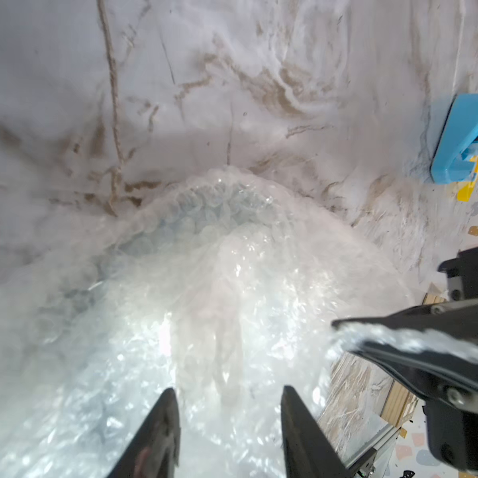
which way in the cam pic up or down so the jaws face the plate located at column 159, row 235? up
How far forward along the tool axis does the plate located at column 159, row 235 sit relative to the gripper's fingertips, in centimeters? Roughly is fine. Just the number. 6
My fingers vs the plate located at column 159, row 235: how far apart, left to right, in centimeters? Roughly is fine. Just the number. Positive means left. +4
